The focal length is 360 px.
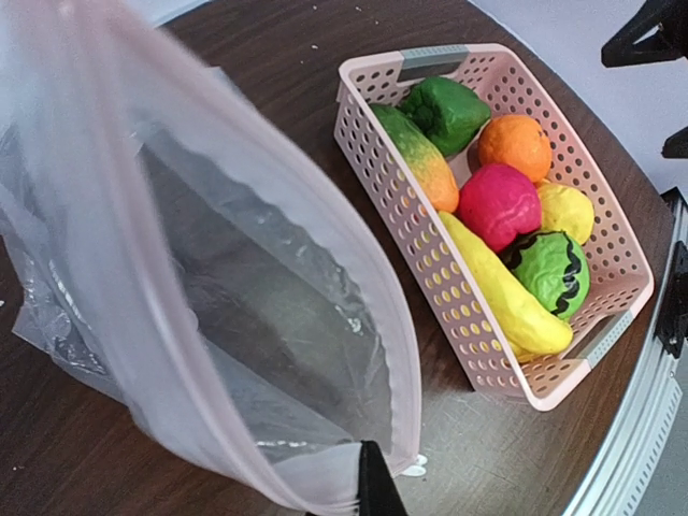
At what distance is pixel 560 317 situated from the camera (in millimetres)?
261

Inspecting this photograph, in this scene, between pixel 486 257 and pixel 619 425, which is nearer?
pixel 486 257

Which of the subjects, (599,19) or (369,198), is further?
(599,19)

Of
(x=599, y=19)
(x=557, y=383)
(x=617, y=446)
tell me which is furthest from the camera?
(x=599, y=19)

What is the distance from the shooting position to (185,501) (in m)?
0.213

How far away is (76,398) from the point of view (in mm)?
213

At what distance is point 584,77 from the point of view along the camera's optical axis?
0.454m

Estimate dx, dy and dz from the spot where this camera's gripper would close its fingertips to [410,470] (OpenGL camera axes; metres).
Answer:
(0.044, -0.108, -0.165)

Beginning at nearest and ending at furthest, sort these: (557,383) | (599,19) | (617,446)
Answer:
1. (557,383)
2. (617,446)
3. (599,19)

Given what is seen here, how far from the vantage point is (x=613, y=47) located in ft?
0.448

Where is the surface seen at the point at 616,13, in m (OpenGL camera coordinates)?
(0.390, 0.380, -0.344)

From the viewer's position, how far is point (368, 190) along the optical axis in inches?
11.61

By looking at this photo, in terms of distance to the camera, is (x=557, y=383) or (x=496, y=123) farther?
(x=496, y=123)

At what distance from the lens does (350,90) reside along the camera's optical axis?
0.240m

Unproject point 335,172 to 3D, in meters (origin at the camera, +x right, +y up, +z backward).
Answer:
(-0.015, 0.086, -0.314)

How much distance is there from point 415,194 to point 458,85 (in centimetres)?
15.8

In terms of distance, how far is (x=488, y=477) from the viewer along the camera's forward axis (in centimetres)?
26.8

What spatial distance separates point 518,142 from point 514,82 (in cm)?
9.0

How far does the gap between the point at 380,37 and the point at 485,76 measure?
5.59 inches

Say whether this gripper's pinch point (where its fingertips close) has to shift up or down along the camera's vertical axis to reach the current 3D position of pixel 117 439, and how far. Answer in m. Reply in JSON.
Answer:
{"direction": "down", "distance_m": 0.075}

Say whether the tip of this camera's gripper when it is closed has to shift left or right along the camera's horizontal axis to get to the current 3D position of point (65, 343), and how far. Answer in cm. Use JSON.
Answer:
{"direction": "left", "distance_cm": 20.6}

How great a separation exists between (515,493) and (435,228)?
0.843 ft

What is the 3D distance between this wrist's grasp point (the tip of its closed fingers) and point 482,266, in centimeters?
18.3

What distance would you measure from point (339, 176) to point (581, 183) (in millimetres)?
241

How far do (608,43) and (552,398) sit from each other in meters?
0.222

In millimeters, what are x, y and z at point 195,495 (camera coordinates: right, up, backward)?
(-118, -168, -217)

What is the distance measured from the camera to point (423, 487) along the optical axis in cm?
25.5
